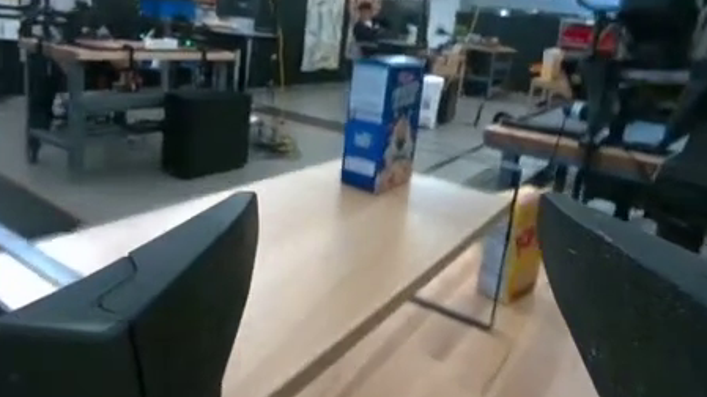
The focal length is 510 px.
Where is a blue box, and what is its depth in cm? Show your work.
Position in the image: (388, 79)
Edge pixels: (374, 193), (389, 55)
Span in pixels = sqrt((389 - 374)**2 + (193 - 55)**2) = 139 px
Physical span ~ 12.7 cm
Distance from the camera = focal length * physical span / span in pixels = 510 * 12.7 / 139 = 46.6 cm
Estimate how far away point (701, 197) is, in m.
0.62
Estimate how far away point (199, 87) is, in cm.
400.0
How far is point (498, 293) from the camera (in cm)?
58.6
